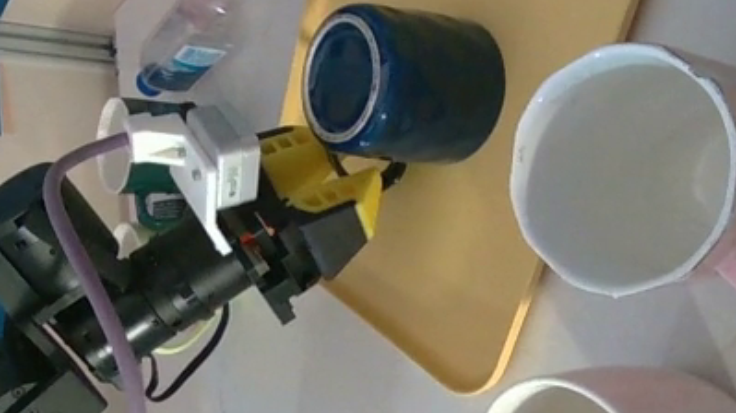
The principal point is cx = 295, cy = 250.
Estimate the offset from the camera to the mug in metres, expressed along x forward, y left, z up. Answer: (0.379, -0.065, 0.086)
